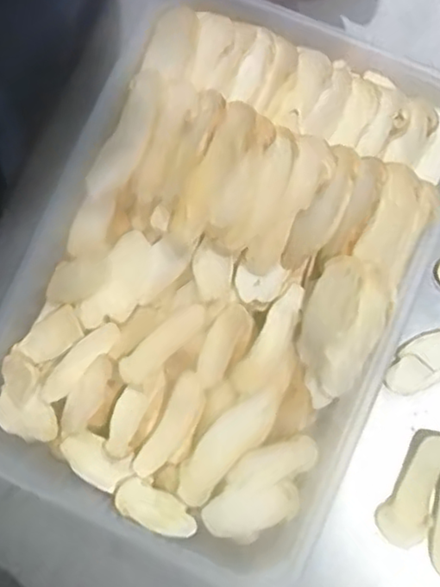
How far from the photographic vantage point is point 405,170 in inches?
10.27

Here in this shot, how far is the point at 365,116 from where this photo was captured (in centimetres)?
27.1

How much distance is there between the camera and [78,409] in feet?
0.94

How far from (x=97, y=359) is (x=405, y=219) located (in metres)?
0.14

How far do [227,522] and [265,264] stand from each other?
10.6 cm

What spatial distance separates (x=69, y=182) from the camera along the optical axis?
0.959ft

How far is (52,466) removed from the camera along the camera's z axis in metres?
0.29

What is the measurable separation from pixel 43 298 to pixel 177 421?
0.08 m

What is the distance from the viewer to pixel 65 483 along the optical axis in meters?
0.29

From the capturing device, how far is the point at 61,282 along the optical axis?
291mm

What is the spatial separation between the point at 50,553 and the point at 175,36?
0.23 m

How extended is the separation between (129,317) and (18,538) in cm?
10.7

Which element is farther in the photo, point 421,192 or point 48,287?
point 48,287

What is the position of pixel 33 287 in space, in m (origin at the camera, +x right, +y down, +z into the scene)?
(-0.085, -0.003, 0.296)

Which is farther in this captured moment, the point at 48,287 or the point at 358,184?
the point at 48,287

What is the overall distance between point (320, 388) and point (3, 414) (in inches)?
5.49

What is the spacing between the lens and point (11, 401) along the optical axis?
0.29m

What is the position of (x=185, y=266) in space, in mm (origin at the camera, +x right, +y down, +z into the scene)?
(-15, -12, 285)

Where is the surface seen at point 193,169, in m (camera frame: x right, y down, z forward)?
(-0.011, -0.053, 0.272)

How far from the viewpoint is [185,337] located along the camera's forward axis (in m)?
0.29
